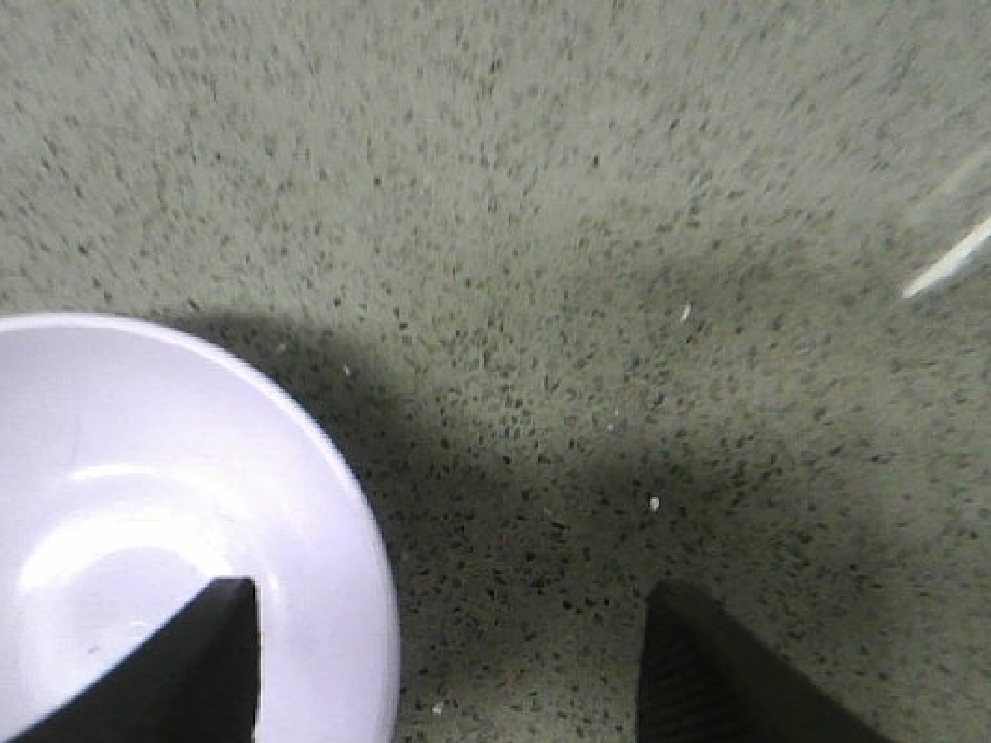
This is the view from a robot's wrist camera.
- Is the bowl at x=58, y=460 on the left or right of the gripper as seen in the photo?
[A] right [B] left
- [B] left
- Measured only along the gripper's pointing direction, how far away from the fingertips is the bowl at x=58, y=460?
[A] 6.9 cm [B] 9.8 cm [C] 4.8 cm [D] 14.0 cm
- [B] 9.8 cm
